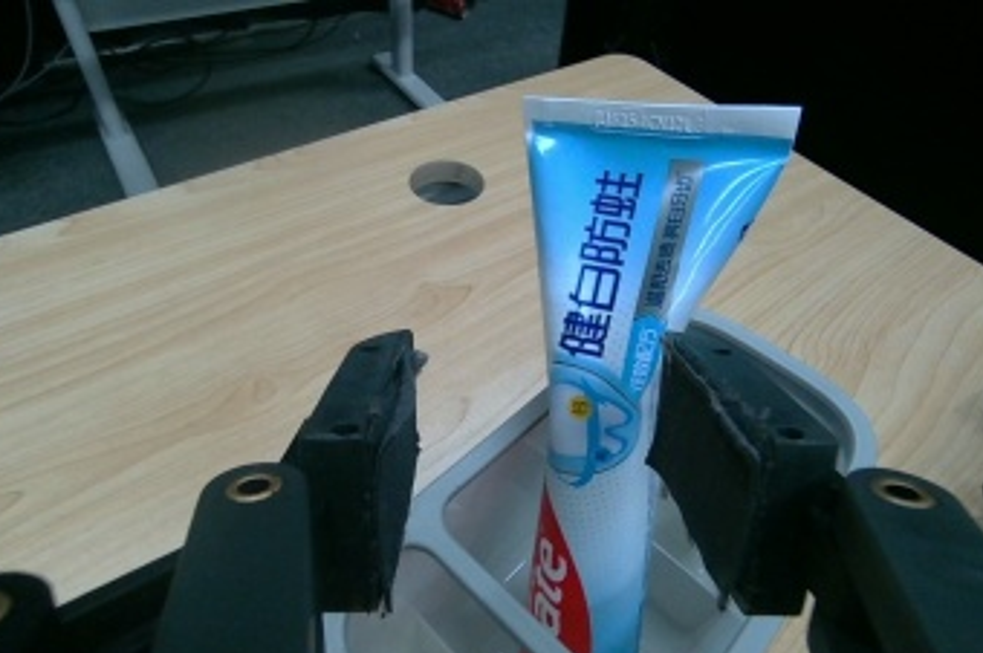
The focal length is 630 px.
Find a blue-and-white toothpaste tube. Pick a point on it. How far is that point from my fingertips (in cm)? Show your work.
Where the fingertips would meet: at (530, 388), depth: about 11.4 cm
Blue-and-white toothpaste tube: at (654, 174), depth: about 13.6 cm
Ahead = object depth - fingertip depth = 13.6 - 11.4 = 2.2 cm
Right of the fingertips: about 2.9 cm
Down from the fingertips: about -4.5 cm
Total distance = sqrt(ahead^2 + right^2 + down^2) = sqrt(2.2^2 + 2.9^2 + (-4.5)^2) = 5.8 cm
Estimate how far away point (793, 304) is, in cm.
36.5
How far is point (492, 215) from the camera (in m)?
0.399
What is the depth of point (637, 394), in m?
0.138
